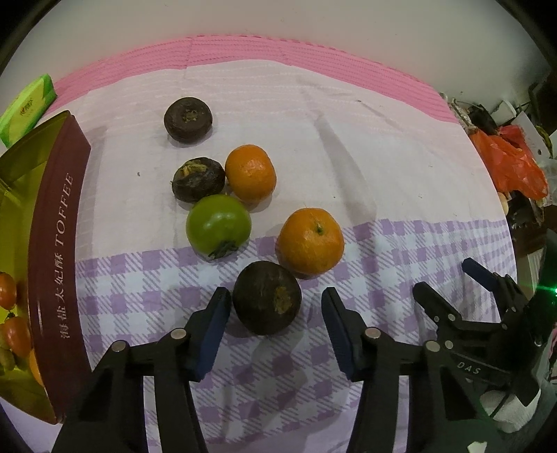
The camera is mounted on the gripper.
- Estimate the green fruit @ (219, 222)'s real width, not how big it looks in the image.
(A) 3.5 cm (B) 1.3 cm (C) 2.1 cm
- A
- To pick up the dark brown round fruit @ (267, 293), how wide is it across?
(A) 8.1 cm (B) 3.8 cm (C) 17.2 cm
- B
